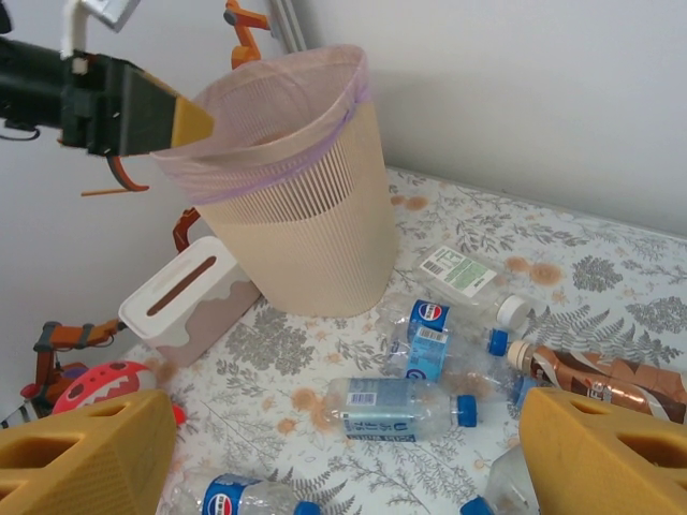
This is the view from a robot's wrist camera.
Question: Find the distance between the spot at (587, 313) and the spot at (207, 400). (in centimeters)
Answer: roughly 51 centimeters

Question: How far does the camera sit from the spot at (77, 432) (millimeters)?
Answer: roughly 71 millimeters

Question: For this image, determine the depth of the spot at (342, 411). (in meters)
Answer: roughly 0.46 meters

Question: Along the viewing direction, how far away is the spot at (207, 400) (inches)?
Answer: roughly 23 inches

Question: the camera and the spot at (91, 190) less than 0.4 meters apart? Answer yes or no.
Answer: no

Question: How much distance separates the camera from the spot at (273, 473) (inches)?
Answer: roughly 19 inches

